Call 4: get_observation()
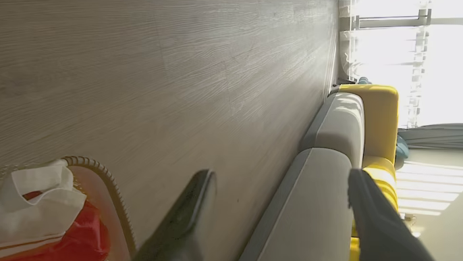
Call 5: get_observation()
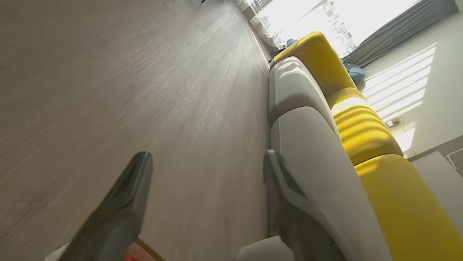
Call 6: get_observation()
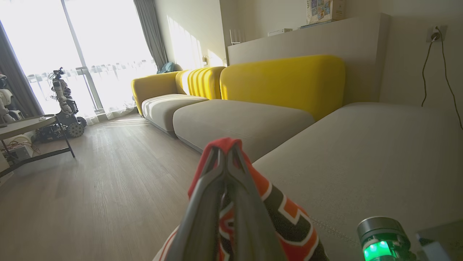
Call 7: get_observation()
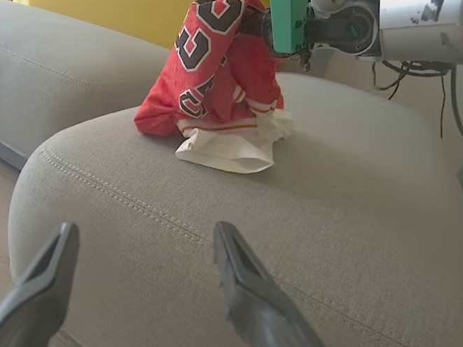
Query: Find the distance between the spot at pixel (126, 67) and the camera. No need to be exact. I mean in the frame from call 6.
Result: 350 centimeters
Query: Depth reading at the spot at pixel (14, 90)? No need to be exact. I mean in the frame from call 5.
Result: 56 centimeters
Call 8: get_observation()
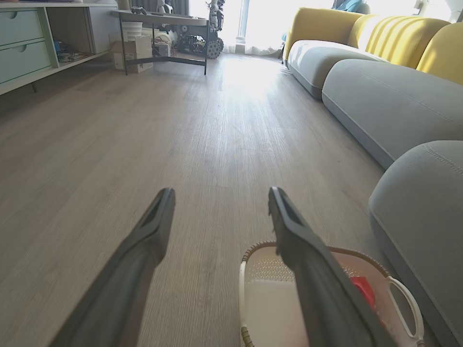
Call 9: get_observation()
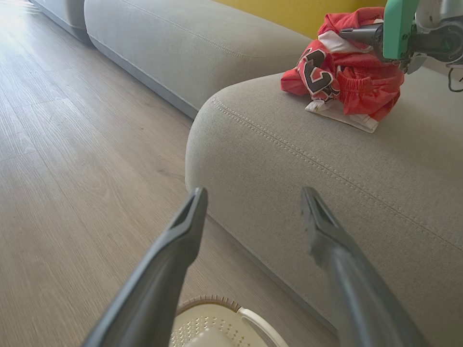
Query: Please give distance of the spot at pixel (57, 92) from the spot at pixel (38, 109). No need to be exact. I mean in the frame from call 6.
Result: 65 centimeters
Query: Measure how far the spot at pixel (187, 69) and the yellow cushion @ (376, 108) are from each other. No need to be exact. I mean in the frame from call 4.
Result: 254 centimeters
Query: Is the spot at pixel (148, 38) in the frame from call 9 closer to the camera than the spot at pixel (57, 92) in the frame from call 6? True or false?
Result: true
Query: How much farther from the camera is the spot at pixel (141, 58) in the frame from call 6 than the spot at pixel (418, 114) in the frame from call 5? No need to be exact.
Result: 105 centimeters
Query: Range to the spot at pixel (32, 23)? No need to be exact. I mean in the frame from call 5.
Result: 69 centimeters
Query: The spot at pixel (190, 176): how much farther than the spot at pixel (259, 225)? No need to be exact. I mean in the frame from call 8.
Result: 17 centimeters
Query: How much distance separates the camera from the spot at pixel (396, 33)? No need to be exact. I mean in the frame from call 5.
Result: 381 centimeters
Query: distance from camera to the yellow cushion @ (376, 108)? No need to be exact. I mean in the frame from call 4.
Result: 295 centimeters
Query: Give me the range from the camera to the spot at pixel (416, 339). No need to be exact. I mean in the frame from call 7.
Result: 30 centimeters
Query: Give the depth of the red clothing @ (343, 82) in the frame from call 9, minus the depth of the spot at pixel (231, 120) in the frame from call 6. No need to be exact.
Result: -81 centimeters
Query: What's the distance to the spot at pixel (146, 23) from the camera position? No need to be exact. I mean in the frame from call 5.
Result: 124 centimeters
